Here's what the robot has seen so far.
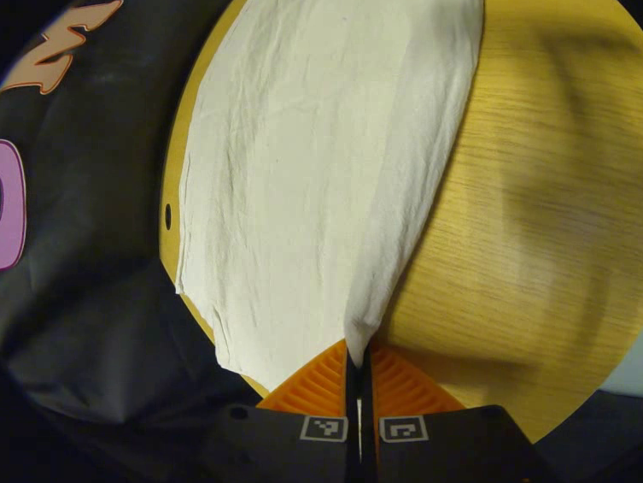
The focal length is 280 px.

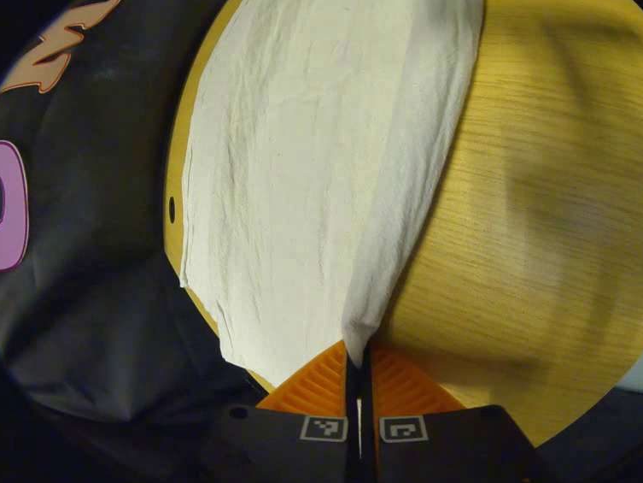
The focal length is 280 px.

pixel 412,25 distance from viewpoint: 8.6 centimeters
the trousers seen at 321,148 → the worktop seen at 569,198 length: 12.2 centimeters
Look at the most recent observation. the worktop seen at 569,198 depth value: 5.9 centimeters
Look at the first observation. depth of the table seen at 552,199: 6.7 centimeters
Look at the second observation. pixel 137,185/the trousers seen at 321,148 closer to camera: The trousers seen at 321,148
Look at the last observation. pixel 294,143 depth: 15.8 centimeters
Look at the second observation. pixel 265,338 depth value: 21.3 centimeters
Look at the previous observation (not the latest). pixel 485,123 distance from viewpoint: 8.0 centimeters
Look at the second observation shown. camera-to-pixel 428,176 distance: 9.6 centimeters
